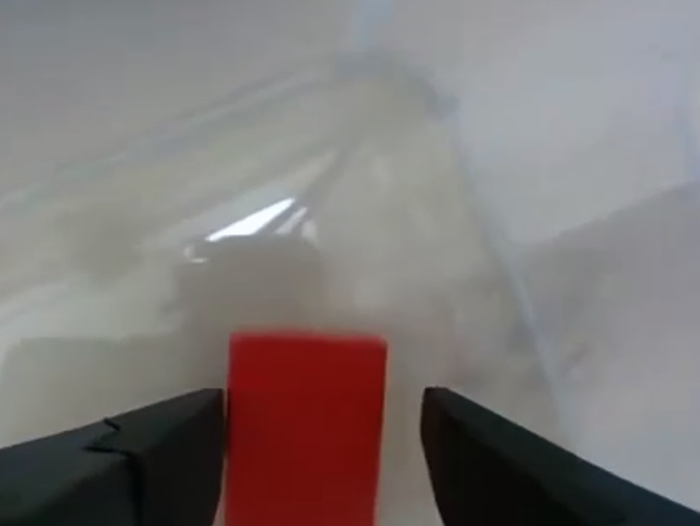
**teleop check: sideways distance from claw to the red block at column 305, row 470 in cm? Positive means right.**
-0.3

